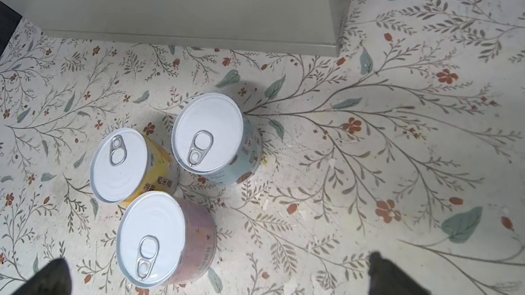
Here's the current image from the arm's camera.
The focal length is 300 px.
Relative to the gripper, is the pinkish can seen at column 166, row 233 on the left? yes
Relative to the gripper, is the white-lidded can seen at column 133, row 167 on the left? yes
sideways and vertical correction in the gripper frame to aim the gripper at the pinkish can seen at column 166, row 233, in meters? left 0.046 meters / down 0.126 meters
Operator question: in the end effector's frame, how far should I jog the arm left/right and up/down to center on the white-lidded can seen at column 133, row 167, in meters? left 0.086 meters / down 0.105 meters
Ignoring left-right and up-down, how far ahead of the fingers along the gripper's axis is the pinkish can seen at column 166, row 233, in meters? around 0.128 meters
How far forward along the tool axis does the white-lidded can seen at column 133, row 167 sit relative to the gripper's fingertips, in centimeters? around 18.6 centimeters
